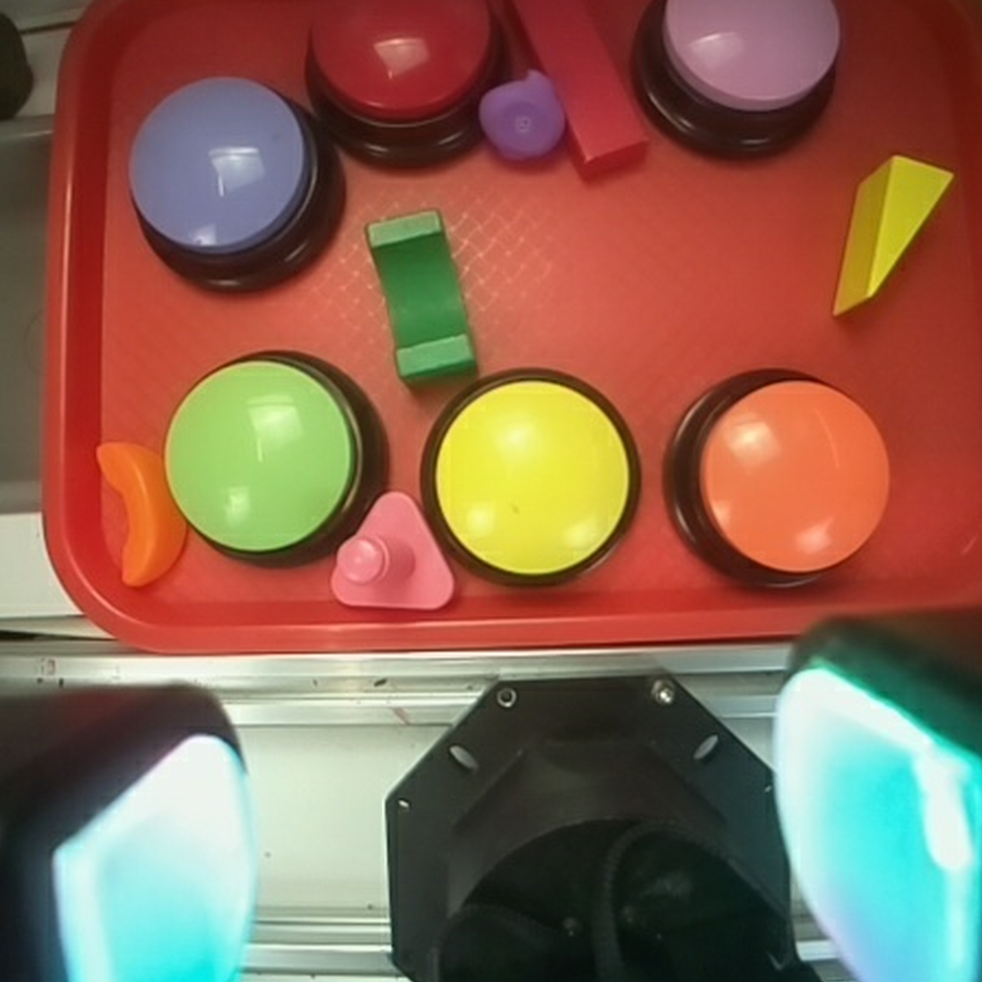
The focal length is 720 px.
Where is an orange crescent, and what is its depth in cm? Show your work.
Location: (141, 512)
Opposite edges: (133, 446), (159, 579)
Span in the image = sqrt((159 - 133)^2 + (579 - 446)^2) = 136 px
Real span: about 5.7 cm
Depth = focal length * real span / span in the image = 720 * 5.7 / 136 = 30.2 cm
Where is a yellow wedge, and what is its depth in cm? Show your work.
Location: (886, 230)
Opposite edges: (838, 285), (920, 161)
Span in the image = sqrt((920 - 838)^2 + (285 - 161)^2) = 149 px
Real span: about 5.7 cm
Depth = focal length * real span / span in the image = 720 * 5.7 / 149 = 27.5 cm
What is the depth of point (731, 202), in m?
0.309
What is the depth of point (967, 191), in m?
0.308
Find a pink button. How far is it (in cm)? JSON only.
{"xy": [744, 25], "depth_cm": 28.5}
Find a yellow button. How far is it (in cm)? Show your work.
Location: (530, 475)
Opposite edges: (446, 541), (614, 411)
Span in the image = sqrt((614 - 446)^2 + (541 - 411)^2) = 212 px
Real span: about 8.2 cm
Depth = focal length * real span / span in the image = 720 * 8.2 / 212 = 27.8 cm
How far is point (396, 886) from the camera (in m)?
0.271
